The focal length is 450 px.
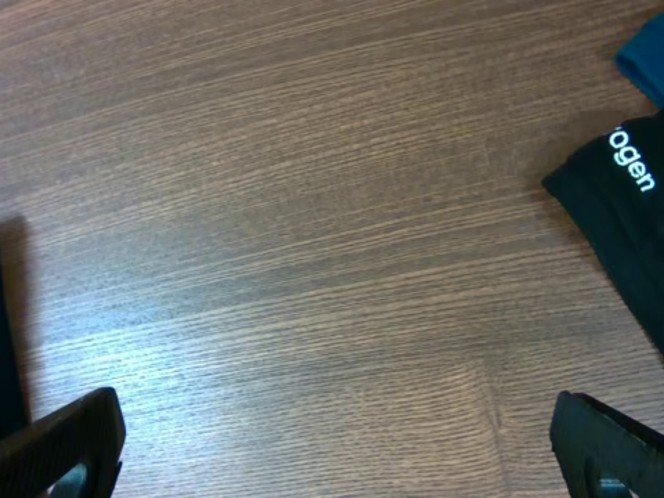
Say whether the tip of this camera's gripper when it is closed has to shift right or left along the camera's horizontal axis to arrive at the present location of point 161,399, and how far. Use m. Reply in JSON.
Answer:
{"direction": "left", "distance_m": 0.089}

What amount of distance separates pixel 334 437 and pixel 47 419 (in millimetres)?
150

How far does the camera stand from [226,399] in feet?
0.72

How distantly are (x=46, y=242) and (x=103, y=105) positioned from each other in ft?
0.28

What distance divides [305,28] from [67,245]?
0.18 meters

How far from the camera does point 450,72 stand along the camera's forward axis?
0.740 ft

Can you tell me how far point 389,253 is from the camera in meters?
0.21

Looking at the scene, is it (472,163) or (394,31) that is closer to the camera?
(472,163)

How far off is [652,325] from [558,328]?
0.04 meters

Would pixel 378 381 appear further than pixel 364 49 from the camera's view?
No

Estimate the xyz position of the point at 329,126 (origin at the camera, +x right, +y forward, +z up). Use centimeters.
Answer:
(-0.1, 23.5, 6.4)

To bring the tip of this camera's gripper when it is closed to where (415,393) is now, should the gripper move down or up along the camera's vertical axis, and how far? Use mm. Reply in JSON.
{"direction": "down", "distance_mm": 31}

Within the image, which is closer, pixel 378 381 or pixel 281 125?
pixel 378 381

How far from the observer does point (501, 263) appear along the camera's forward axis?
20.3 centimetres

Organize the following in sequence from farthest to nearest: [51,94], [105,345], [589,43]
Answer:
[51,94] → [105,345] → [589,43]

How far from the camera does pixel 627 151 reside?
0.18 meters

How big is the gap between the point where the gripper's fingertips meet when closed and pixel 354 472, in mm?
125

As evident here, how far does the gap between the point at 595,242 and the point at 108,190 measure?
0.823 ft

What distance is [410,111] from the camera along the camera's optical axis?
0.23 meters

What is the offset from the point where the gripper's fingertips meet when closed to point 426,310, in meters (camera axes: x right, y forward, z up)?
(0.041, 0.112, 0.006)

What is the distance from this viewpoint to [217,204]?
0.790ft

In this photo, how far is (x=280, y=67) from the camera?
24.8cm

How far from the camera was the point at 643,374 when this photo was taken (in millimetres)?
182

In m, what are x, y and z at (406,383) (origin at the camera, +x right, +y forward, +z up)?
(0.034, 0.203, -0.061)

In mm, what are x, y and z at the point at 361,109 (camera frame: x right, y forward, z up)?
(16, 232, 72)

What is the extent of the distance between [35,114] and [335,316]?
22.7 centimetres

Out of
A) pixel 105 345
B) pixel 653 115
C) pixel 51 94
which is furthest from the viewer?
pixel 51 94
